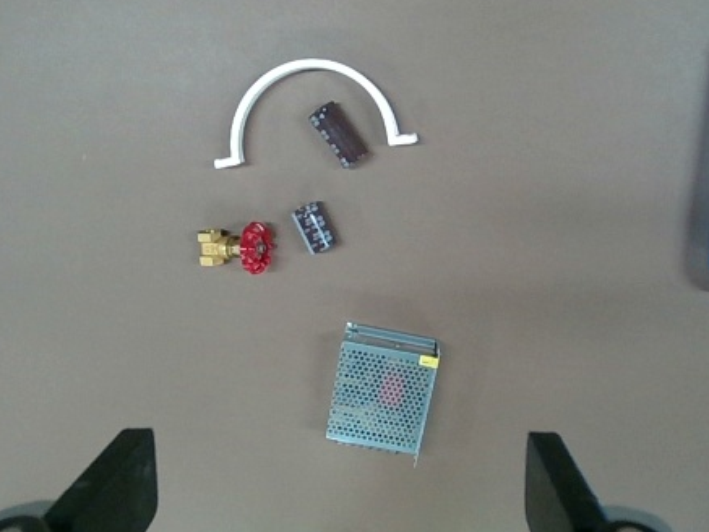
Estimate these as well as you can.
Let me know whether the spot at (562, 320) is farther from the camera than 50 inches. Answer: No
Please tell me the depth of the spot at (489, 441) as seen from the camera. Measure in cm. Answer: 69.2 centimetres
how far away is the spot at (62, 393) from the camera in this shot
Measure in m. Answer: 0.718 metres
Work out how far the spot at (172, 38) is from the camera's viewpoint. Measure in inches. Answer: 24.1 inches
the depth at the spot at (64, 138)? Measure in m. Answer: 0.647 metres
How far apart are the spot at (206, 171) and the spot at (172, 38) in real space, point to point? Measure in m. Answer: 0.134 metres
